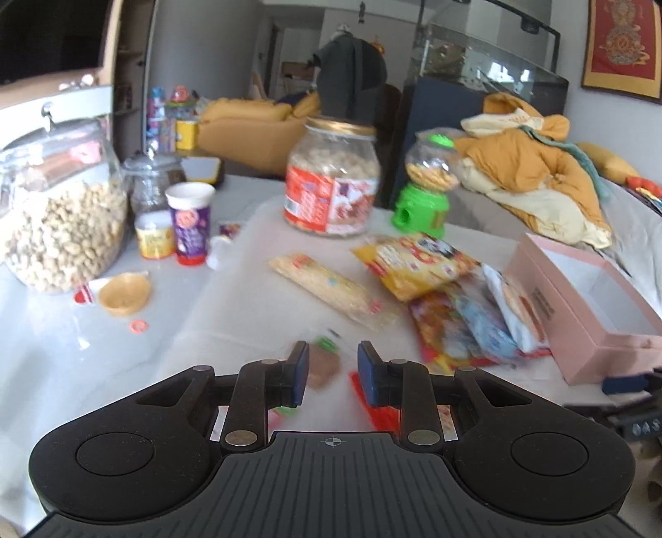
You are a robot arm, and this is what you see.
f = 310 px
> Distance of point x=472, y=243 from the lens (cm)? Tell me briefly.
Close to 45.2 cm.
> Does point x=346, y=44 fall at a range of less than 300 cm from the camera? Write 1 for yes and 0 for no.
1
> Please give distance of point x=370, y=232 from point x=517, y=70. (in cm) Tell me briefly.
I get 180.1 cm.
